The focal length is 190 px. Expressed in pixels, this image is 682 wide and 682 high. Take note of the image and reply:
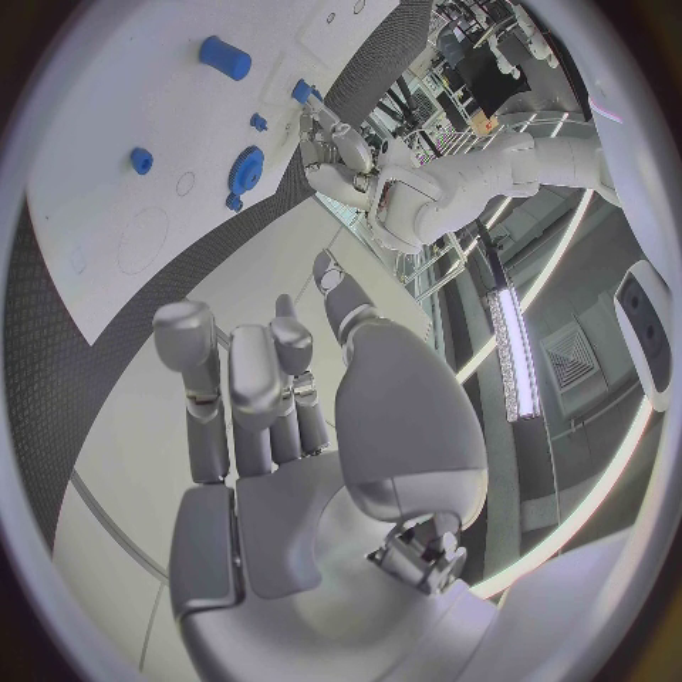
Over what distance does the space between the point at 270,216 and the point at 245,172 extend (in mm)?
288

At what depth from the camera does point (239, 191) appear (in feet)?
0.733

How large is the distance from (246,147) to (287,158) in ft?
0.482

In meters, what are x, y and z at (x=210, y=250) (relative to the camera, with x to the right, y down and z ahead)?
(-0.225, -0.131, 0.296)

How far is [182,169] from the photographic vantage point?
0.125 meters

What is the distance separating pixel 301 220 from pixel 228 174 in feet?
2.835

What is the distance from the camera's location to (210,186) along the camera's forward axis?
18.3 cm

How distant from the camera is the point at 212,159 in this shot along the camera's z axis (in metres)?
0.152

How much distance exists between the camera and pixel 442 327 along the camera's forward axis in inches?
84.06

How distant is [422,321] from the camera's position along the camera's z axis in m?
1.287

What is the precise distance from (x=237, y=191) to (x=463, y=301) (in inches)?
105.80

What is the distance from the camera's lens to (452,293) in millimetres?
2374

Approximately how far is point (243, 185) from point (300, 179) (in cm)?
31.1

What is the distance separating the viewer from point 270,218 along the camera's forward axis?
1.578ft

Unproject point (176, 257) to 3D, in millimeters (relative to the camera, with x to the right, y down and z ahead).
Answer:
(-221, -93, 208)

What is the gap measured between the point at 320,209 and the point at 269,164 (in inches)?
33.82

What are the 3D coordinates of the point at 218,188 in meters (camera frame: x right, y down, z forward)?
(-0.154, -0.162, 0.198)

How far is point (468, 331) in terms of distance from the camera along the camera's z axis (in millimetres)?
1981
